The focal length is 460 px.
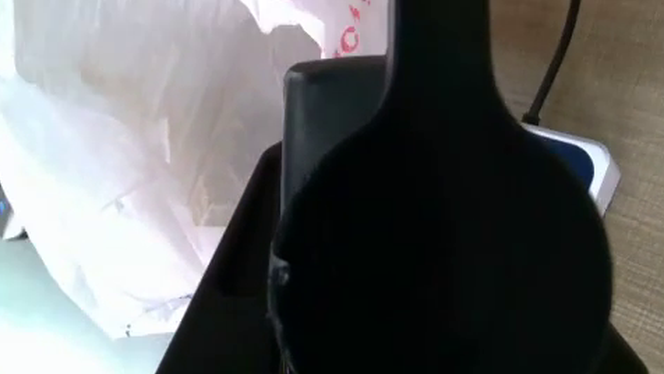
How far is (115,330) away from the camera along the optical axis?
255 millimetres

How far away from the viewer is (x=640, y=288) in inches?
8.56

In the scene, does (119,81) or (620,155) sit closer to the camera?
(620,155)

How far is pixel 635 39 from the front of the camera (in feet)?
0.768

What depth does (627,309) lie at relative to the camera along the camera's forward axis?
0.219m

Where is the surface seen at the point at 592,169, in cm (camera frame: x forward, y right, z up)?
(17.8, 10.2, 0.7)

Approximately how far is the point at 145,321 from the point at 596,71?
0.277 meters

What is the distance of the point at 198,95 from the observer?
15.02 inches

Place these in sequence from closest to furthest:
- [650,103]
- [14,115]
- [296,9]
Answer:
1. [296,9]
2. [650,103]
3. [14,115]

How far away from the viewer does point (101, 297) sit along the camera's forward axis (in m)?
0.268

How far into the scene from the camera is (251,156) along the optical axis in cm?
35.5

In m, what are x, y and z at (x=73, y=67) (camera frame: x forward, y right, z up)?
(0.323, -0.187, 0.087)

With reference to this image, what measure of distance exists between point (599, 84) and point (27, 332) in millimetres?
2168

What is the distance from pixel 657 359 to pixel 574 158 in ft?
0.352

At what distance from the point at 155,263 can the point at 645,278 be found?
0.274 m

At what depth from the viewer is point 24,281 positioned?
6.164ft

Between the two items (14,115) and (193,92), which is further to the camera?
(193,92)

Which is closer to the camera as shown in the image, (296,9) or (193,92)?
(296,9)

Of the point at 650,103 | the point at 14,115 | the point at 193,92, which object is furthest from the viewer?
the point at 193,92

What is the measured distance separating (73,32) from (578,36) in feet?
1.073

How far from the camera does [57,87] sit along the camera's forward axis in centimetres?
32.1

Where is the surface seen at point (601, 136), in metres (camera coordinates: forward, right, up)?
(0.234, 0.139, 0.026)
